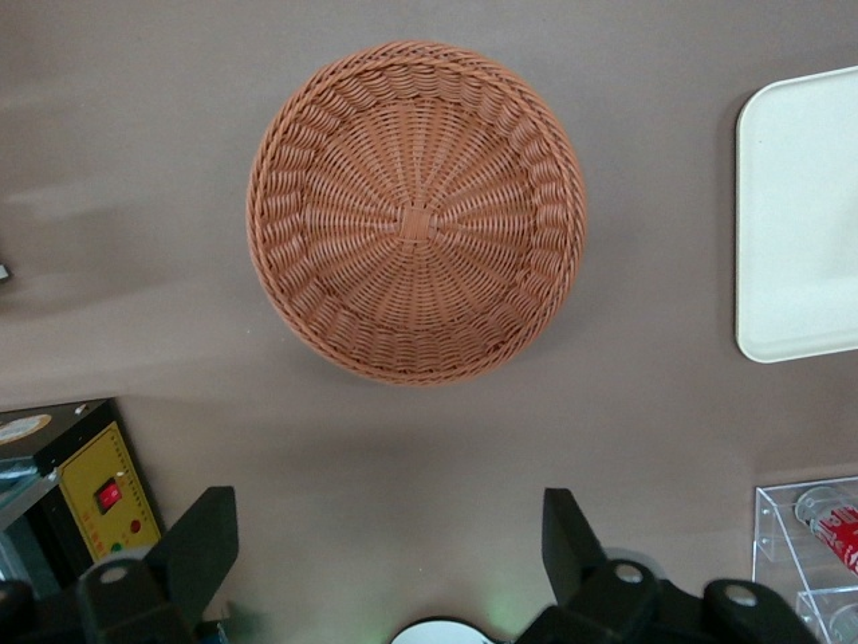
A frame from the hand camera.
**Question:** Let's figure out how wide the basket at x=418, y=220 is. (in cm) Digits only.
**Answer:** 28.8

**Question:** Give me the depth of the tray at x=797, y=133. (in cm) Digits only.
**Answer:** 46.5

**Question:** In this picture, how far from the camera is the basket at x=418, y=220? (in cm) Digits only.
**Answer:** 48.6

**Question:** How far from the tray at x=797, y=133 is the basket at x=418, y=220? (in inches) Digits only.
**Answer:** 13.7

